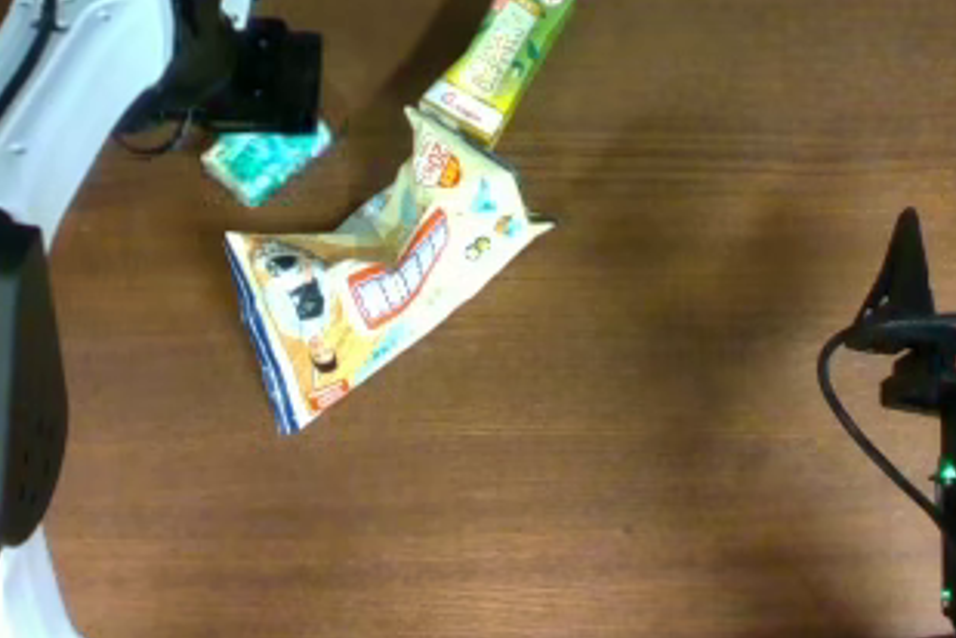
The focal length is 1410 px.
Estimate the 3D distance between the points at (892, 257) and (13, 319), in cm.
47.9
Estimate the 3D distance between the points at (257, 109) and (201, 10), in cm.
15.2
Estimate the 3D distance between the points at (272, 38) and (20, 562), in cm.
34.6
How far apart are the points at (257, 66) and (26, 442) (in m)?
0.36
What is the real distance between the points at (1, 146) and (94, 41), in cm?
7.6
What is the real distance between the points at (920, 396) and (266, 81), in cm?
39.6
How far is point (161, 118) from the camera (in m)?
0.82
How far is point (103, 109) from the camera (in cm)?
59.3
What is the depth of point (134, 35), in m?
0.61
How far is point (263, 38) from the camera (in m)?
0.83
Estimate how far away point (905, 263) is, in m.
0.72
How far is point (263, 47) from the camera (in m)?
0.82
